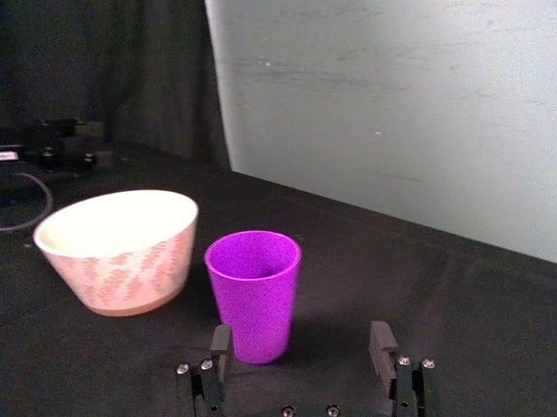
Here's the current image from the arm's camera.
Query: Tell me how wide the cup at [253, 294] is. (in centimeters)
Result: Maybe 5.9 centimeters.
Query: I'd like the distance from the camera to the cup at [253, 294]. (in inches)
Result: 8.5 inches from the camera.
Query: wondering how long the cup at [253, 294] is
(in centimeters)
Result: 9.5 centimeters or so.
